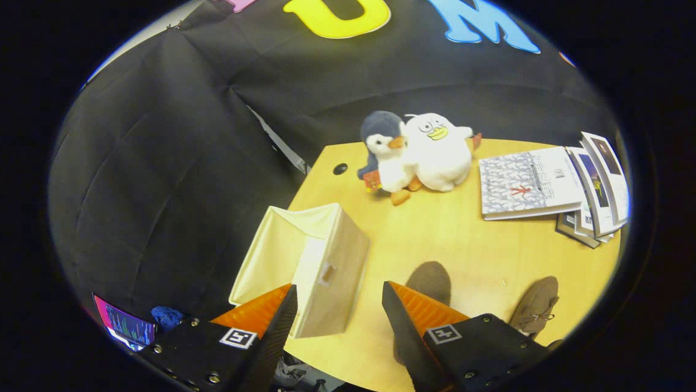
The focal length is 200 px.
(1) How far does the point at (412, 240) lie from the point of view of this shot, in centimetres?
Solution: Depth: 40.2 cm.
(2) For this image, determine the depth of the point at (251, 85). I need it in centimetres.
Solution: 67.2 cm.
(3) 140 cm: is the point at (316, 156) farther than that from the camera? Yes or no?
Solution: no
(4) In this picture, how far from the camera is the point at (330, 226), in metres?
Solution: It's roughly 0.308 m from the lens.
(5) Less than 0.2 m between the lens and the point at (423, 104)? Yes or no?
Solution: no
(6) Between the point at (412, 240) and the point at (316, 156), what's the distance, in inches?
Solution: Around 29.3 in, point to point.
